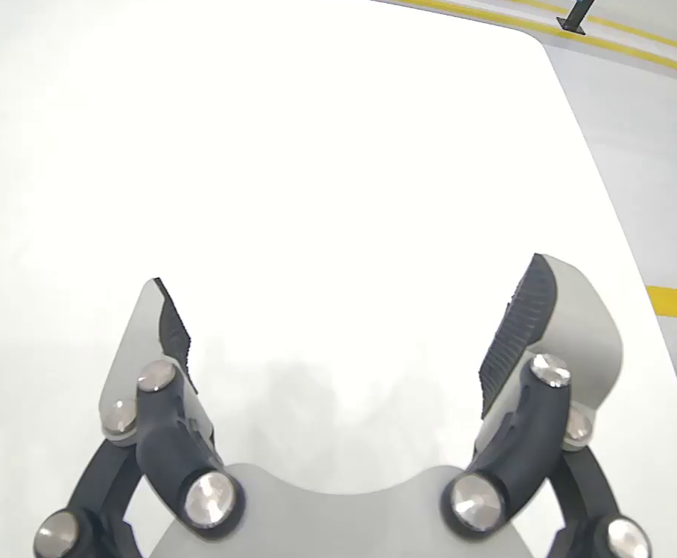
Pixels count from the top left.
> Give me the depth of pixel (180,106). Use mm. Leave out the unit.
268
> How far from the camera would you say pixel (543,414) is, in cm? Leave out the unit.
7.0
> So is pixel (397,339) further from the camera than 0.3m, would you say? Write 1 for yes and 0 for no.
0
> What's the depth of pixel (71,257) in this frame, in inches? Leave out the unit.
8.3
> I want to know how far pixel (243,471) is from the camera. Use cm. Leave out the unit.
6.9
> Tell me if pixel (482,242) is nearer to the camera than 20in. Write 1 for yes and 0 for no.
1
